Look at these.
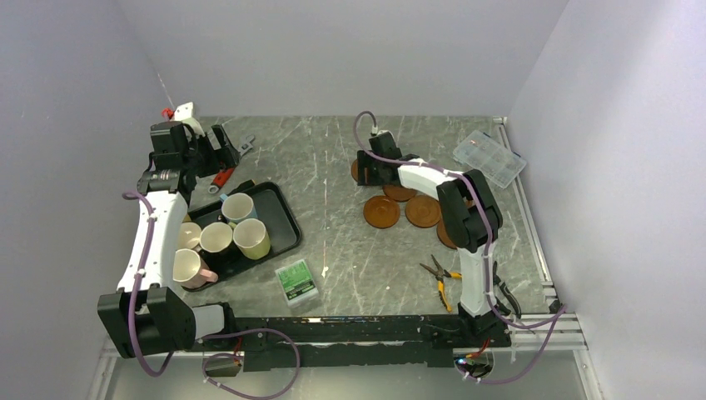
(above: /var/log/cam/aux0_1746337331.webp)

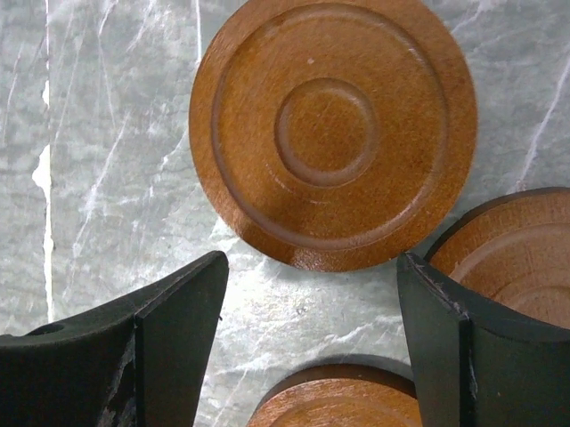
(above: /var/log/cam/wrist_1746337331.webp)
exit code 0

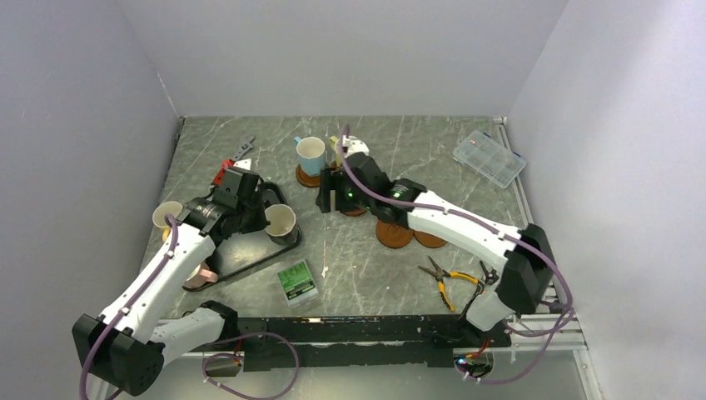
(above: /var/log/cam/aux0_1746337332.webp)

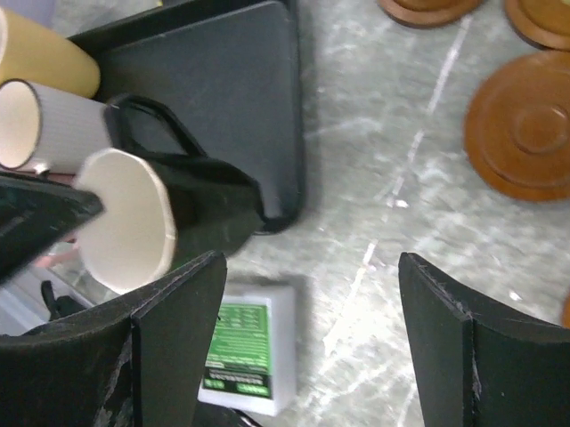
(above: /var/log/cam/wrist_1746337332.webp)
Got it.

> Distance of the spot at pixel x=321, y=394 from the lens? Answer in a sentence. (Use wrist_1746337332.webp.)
The camera is separated from the spot at pixel x=321, y=394 by 14.0 inches.
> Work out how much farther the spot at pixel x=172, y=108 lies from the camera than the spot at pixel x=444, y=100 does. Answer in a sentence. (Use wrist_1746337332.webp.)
Relative to the spot at pixel x=444, y=100, the spot at pixel x=172, y=108 is further back by 5.2 inches.
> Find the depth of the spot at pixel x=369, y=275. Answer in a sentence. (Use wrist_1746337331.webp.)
From the lens, the spot at pixel x=369, y=275 is about 6.3 inches away.
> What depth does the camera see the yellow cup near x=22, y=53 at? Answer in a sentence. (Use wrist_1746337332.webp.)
In camera coordinates, the yellow cup near x=22, y=53 has a depth of 16.0 inches.
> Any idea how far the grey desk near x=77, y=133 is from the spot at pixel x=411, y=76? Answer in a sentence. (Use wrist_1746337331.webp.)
The distance from the grey desk near x=77, y=133 to the spot at pixel x=411, y=76 is 5.9 inches.
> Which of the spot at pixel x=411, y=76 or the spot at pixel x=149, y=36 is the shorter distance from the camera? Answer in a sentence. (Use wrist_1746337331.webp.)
Between the spot at pixel x=411, y=76 and the spot at pixel x=149, y=36, the one closer to the camera is the spot at pixel x=411, y=76.
